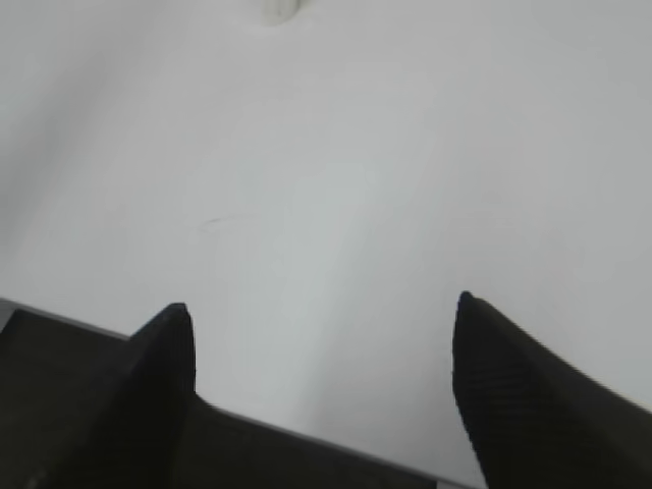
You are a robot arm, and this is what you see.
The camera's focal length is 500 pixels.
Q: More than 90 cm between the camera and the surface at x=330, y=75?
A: No
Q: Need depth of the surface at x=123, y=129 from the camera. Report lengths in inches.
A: 16.3 in
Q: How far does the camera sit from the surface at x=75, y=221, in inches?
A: 14.6 in
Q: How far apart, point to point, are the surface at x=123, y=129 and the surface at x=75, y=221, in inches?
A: 3.5 in
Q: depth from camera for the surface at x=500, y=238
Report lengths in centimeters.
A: 36.1 cm
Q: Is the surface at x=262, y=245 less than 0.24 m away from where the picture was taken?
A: No
